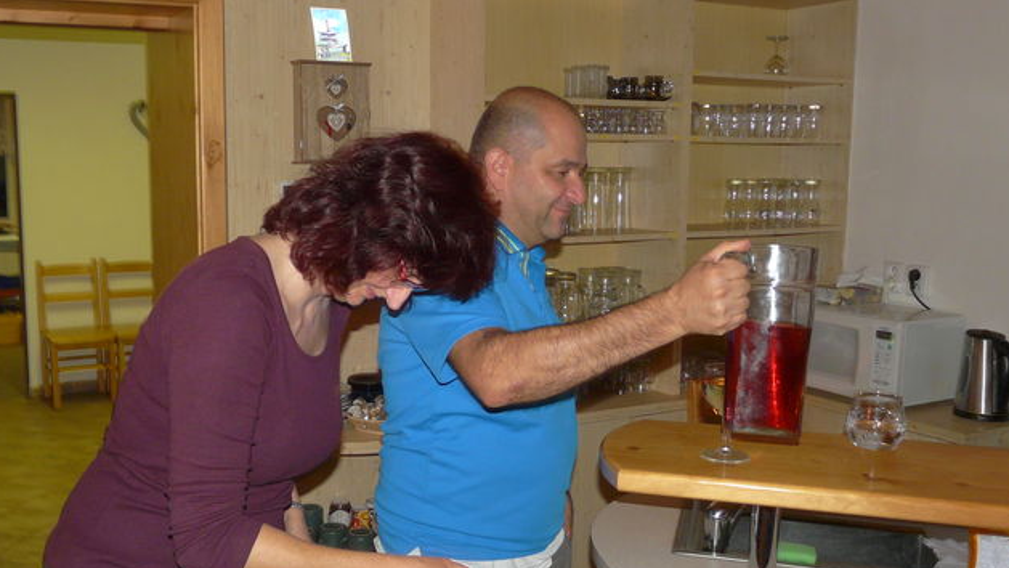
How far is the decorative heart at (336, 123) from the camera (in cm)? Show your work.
Edges: (316, 119), (356, 119)
Physical size ~ 11.5 cm
Size in the image = 356 - 316 = 40 px
Focal length ~ 1040 px
Distance = focal length * physical size / size in the image = 1040 * 11.5 / 40 = 299.0 cm
